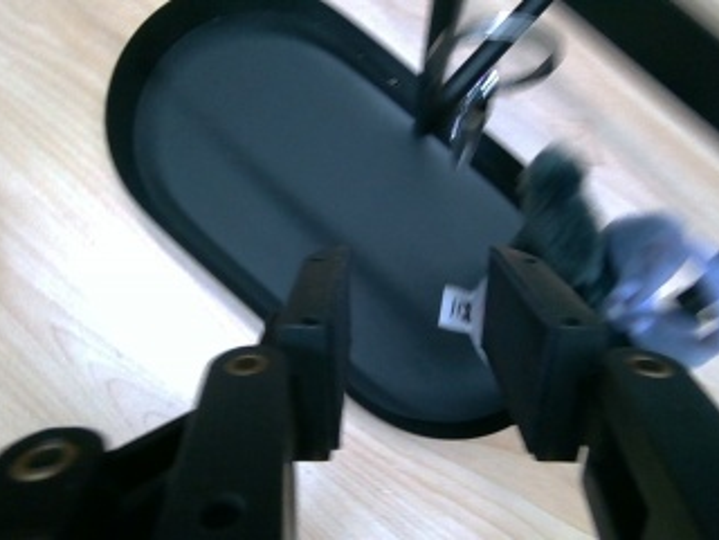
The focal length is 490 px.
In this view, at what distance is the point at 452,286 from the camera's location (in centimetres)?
28.1

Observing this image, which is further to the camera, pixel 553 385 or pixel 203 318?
pixel 203 318

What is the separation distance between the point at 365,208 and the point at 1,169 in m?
0.222

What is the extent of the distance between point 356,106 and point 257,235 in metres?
0.095

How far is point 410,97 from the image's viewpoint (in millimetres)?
287

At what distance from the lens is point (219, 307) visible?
0.289m

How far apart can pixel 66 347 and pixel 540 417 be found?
11.63 inches

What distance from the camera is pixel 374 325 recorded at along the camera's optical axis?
28.3 cm

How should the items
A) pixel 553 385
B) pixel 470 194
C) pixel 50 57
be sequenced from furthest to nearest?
1. pixel 50 57
2. pixel 470 194
3. pixel 553 385

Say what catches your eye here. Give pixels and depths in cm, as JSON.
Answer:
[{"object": "flat black oval tray", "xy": [241, 145], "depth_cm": 29.2}]

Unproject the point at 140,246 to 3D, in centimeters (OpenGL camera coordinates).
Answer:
(-12.9, 1.4, -29.4)

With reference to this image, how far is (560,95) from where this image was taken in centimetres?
28.9

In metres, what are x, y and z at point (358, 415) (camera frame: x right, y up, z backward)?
(0.000, -0.083, -0.280)

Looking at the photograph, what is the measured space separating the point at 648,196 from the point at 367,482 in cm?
23.4

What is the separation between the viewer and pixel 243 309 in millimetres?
288

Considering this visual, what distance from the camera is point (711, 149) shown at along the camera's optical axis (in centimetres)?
28.2

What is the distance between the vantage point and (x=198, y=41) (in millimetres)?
296

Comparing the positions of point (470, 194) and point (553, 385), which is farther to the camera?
point (470, 194)
